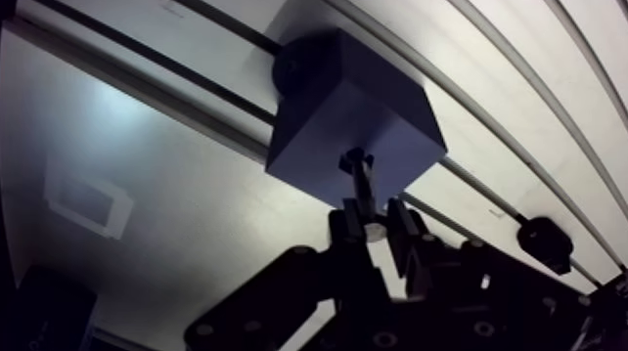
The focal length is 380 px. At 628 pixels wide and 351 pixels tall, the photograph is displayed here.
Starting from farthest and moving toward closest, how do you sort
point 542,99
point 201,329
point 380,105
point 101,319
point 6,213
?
point 101,319
point 6,213
point 542,99
point 380,105
point 201,329

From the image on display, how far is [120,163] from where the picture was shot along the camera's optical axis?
29.1 centimetres

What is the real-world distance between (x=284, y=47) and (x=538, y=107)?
0.651 feet

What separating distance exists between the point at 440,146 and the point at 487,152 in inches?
4.51

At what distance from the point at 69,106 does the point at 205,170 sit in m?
0.127

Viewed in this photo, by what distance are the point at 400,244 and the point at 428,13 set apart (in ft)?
0.493

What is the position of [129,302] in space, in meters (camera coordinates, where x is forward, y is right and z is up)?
(0.476, -0.267, -0.185)

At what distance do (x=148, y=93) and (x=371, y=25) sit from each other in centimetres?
16.8

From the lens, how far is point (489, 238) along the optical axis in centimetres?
36.4

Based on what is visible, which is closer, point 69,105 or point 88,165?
point 69,105

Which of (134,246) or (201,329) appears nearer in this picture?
(201,329)

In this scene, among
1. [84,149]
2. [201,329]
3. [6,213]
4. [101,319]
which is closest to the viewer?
[201,329]

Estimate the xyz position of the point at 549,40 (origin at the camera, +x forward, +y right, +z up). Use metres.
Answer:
(0.215, 0.167, 0.095)

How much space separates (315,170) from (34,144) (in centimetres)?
26.9

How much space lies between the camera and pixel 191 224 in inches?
13.46

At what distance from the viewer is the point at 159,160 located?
0.288 metres

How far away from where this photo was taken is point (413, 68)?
9.48 inches

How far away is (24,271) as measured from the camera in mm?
454

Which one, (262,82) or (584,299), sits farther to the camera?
(262,82)

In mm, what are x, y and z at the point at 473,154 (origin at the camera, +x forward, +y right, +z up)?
(289, 132, 17)

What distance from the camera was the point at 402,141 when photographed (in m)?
0.196

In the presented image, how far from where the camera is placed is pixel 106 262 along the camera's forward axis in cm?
40.2

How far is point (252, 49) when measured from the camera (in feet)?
0.771
